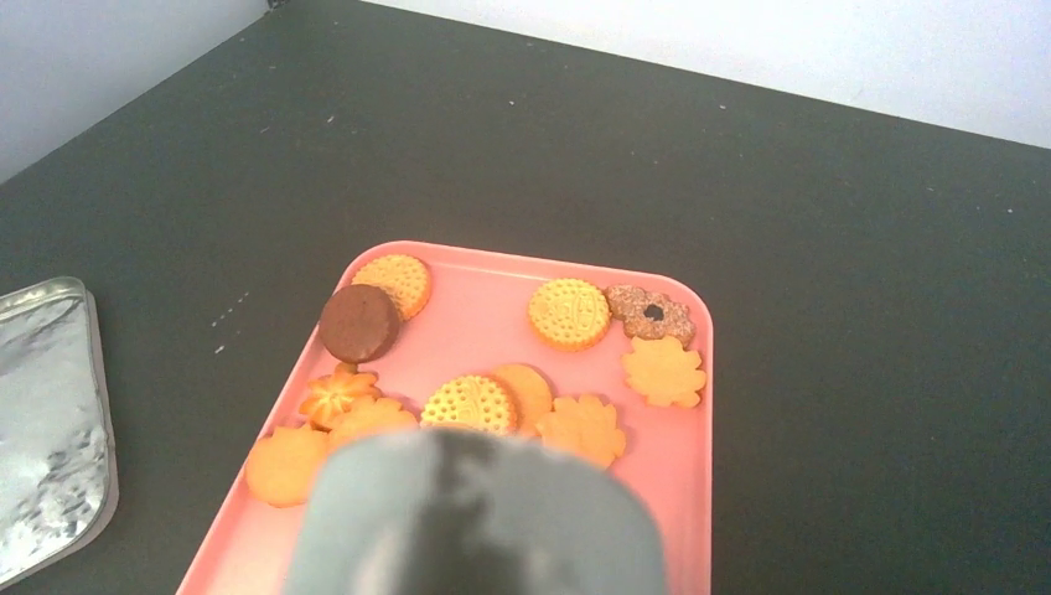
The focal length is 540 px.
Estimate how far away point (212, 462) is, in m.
0.27
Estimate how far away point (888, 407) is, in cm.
27.7
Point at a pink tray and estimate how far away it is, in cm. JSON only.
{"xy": [450, 346], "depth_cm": 30.8}
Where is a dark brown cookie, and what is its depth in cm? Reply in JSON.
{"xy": [360, 322], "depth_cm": 29.3}
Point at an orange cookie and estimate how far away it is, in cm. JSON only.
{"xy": [666, 378], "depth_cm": 27.7}
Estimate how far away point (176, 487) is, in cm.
26.7
